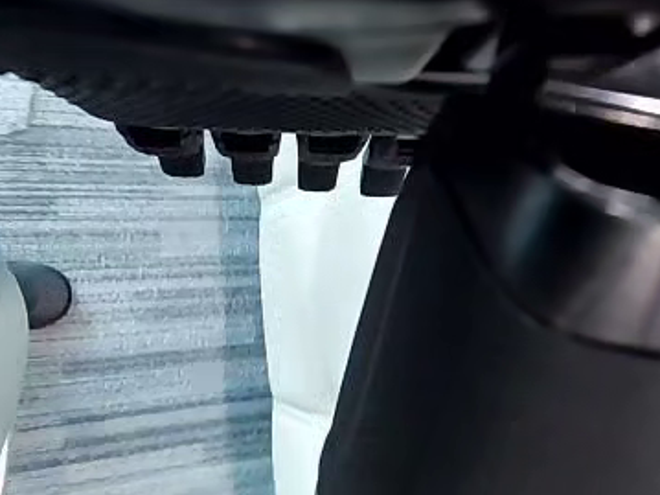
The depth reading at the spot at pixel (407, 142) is 3.6 inches.
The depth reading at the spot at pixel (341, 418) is 2.8 inches.
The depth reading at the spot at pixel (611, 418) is 2.1 inches.
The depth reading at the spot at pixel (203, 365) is 22.6 inches.
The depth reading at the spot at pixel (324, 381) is 16.9 inches.
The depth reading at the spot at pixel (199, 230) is 23.1 inches.
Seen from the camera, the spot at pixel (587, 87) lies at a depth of 2.1 inches.
